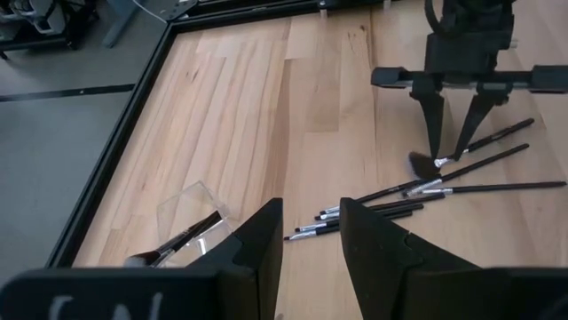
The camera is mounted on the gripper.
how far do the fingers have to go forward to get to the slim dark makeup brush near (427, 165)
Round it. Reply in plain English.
It's 21 centimeters.
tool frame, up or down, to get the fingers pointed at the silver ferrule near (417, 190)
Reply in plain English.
In the end effector's frame, pointing straight at the silver ferrule near (417, 190) requires the gripper to move down.
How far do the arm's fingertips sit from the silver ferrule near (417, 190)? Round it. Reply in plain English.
The silver ferrule near (417, 190) is 25 centimeters away.
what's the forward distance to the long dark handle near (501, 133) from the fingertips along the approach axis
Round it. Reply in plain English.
Approx. 22 centimeters.
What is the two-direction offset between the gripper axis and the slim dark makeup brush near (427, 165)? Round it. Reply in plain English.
The gripper should go 15 centimeters right and 6 centimeters down.
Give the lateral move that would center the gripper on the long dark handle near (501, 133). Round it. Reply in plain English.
Should be 24 centimeters right.
